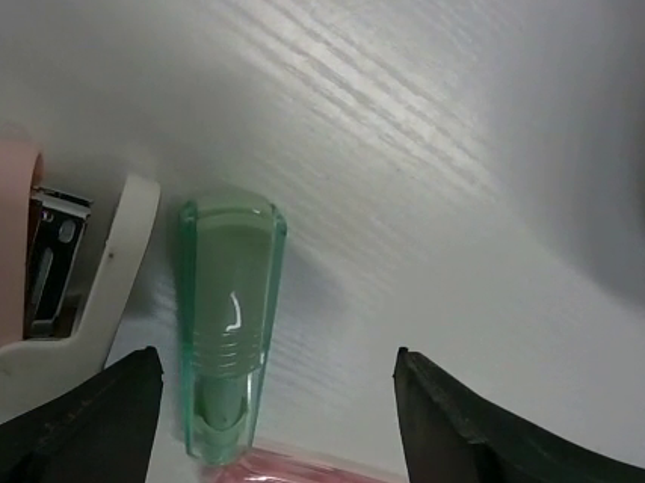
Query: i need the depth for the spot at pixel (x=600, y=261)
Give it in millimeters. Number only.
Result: 196
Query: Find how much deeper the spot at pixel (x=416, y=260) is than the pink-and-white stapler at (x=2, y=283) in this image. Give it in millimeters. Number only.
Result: 53
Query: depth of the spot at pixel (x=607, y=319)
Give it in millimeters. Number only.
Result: 207
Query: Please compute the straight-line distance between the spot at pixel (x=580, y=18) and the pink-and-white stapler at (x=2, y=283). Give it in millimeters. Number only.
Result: 156
